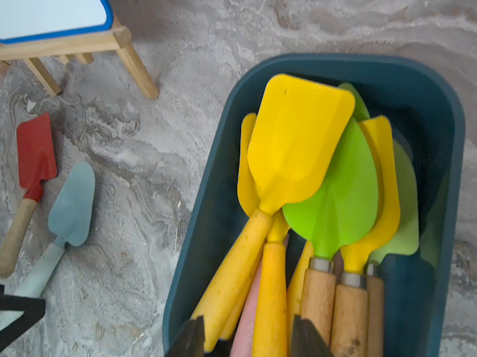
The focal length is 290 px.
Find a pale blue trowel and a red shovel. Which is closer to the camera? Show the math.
Pale blue trowel: pixel (69, 216), depth ≈ 33.7 cm
Red shovel: pixel (35, 146), depth ≈ 39.1 cm
Compare the depths: 33.7 < 39.1
Closer to the camera: pale blue trowel
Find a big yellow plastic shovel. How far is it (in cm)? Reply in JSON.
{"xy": [305, 110], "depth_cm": 21.6}
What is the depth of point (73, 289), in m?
0.320
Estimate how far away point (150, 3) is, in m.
0.405
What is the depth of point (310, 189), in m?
0.208
